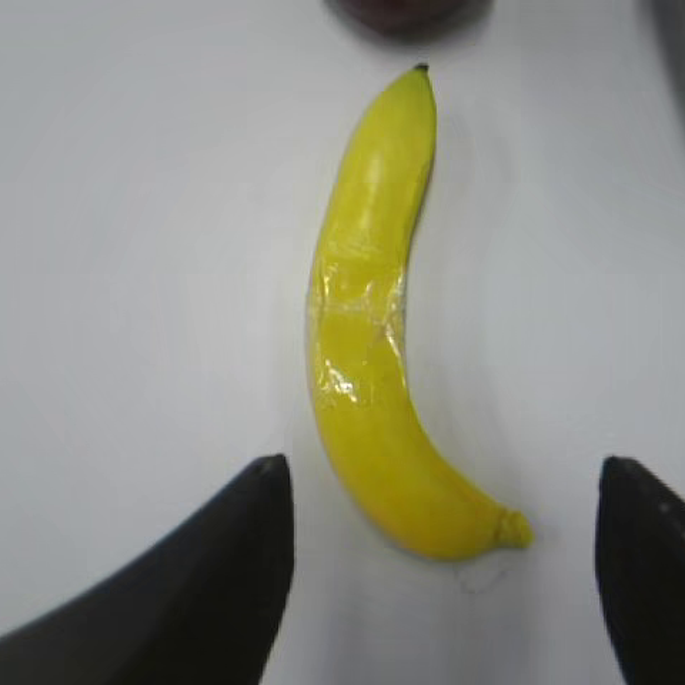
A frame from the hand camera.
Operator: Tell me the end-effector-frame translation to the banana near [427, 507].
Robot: 5 millimetres left, 64 millimetres down and 92 millimetres forward
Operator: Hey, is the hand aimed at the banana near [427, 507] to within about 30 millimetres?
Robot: nope
